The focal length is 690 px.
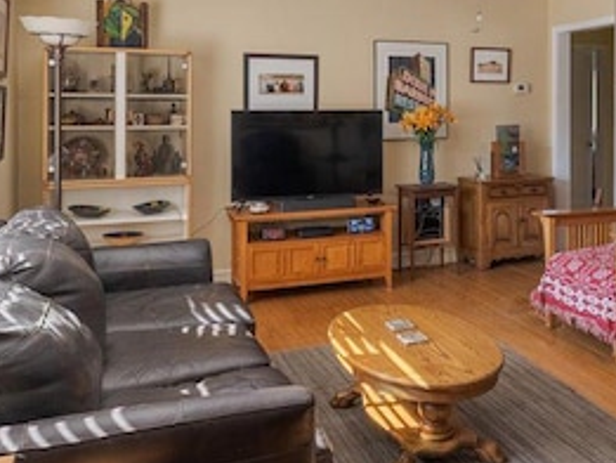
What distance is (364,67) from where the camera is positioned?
563 cm

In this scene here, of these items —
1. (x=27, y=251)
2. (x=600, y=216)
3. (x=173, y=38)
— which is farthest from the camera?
(x=173, y=38)

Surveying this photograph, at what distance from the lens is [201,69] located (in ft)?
17.6

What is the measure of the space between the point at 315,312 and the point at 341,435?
176cm

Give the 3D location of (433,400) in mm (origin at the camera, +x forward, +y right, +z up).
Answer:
(2528, 464, -590)

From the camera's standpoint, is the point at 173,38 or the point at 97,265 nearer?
the point at 97,265

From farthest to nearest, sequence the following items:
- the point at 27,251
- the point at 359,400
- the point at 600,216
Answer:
1. the point at 600,216
2. the point at 359,400
3. the point at 27,251

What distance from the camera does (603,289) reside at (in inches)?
141

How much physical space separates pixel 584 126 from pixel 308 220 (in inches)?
115

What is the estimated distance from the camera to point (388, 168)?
582 centimetres

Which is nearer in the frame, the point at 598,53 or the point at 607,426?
the point at 607,426

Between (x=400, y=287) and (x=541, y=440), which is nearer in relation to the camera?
(x=541, y=440)

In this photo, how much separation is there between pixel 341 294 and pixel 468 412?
6.94 feet

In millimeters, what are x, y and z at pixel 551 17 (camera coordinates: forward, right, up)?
(5940, 2269, 1989)

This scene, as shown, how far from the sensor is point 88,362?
203 centimetres

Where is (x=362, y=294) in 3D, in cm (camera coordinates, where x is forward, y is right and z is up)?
(521, 44, -44)

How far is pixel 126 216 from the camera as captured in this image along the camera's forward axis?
5.18 m

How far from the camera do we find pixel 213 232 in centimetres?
557

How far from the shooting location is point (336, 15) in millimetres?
5493

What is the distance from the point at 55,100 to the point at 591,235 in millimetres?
3470

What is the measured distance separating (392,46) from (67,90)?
247cm

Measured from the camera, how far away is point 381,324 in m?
3.13

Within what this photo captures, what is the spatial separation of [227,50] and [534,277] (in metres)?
3.00
